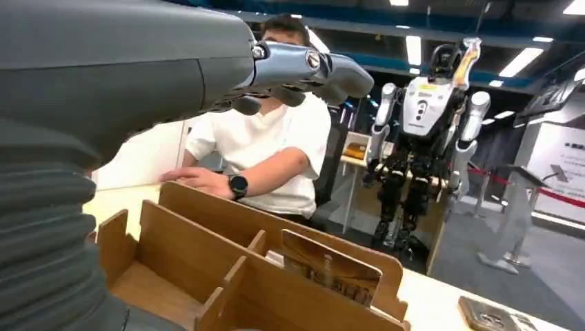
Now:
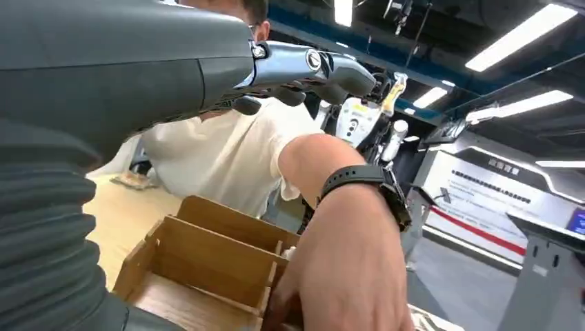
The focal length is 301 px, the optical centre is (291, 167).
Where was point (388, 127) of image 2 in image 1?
[465, 103]
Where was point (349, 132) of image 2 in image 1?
[418, 116]
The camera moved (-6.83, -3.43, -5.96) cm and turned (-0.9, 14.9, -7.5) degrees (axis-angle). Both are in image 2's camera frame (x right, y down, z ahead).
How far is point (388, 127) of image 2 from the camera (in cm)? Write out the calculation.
In image 1: (465, 103)
Lens distortion: small
Without the rotation = (465, 103) rotated by (0.9, -14.9, 7.5) degrees = (379, 121)
Shift in x = 379 − 388 = -9 px, too small to triangulate
Estimated depth ≈ 199.6 cm
